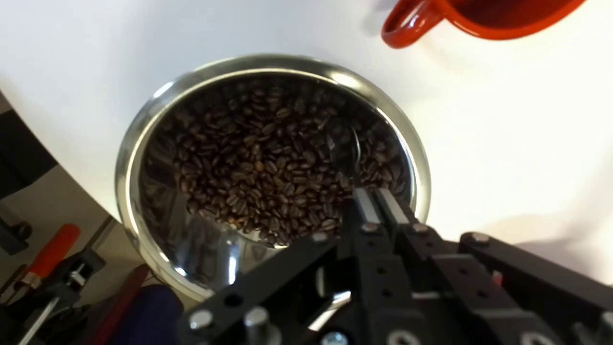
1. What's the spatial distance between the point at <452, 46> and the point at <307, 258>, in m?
0.226 m or so.
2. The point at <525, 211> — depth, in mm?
The depth is 340 mm.
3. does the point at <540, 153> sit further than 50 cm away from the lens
No
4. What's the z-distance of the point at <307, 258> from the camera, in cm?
The point at <307, 258> sits about 10.8 cm away.
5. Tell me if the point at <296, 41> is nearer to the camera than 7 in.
No
